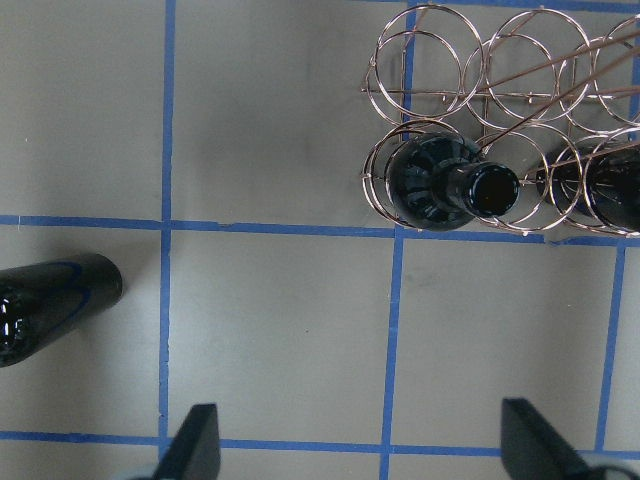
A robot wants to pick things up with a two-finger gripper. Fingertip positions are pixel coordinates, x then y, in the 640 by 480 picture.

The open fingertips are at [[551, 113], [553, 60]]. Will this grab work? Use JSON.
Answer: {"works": false, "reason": "slips"}

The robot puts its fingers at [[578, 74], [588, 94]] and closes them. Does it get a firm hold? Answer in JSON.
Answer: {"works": true}

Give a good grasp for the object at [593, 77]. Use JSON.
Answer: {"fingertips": [[575, 71], [590, 98]]}

